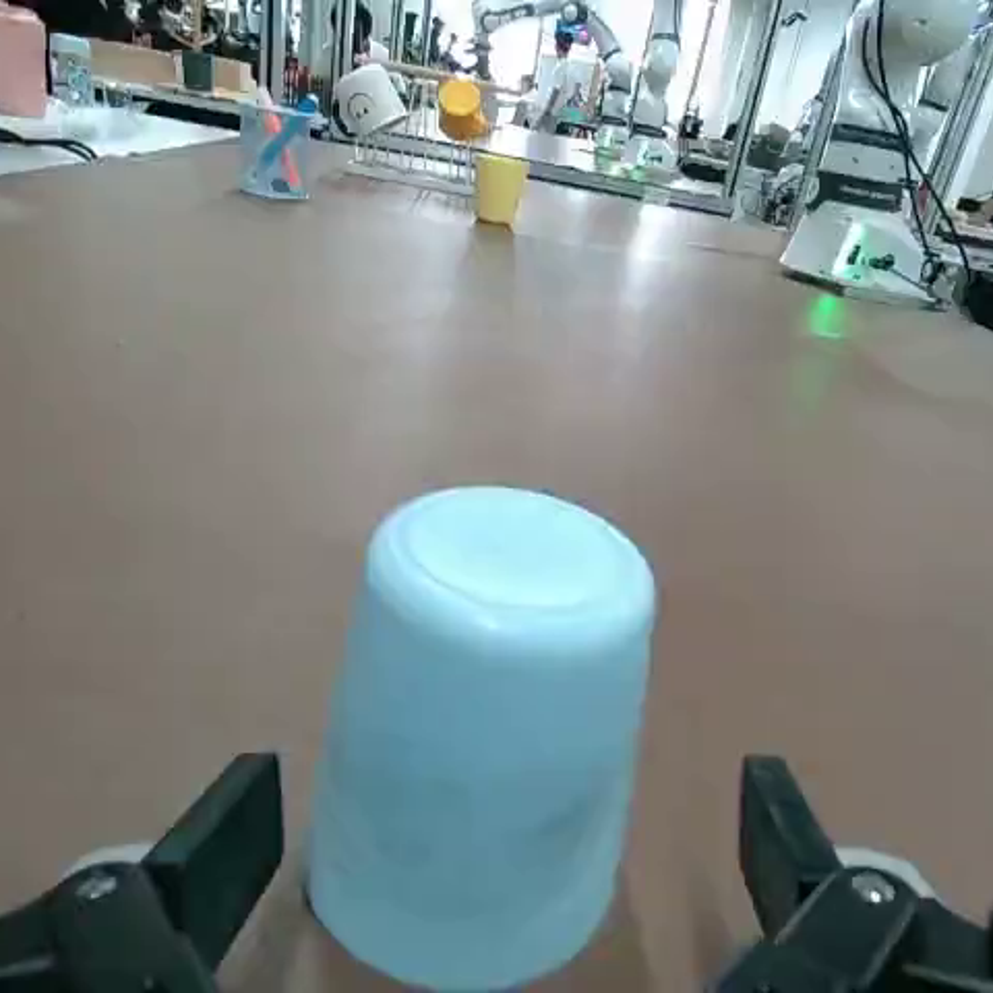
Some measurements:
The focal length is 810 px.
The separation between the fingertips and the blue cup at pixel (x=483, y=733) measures 2.0 cm.
